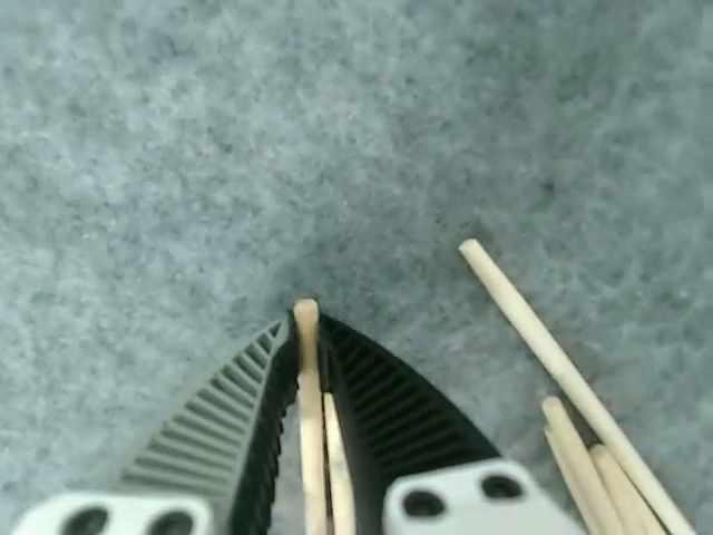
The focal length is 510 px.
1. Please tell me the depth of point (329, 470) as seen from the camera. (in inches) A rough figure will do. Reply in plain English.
About 5in from the camera.
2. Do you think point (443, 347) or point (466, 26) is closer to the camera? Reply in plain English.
Point (466, 26) is nearer the lens.
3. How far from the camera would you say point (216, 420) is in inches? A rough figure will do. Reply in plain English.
It's about 4in away.
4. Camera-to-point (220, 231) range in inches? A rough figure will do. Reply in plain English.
Its depth is about 4in.
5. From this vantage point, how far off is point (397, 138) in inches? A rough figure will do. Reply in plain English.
I'd say 4in.
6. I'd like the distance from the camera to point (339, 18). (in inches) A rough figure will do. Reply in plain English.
4in from the camera.
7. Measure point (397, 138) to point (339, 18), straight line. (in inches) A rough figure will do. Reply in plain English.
Somewhere around 1in.
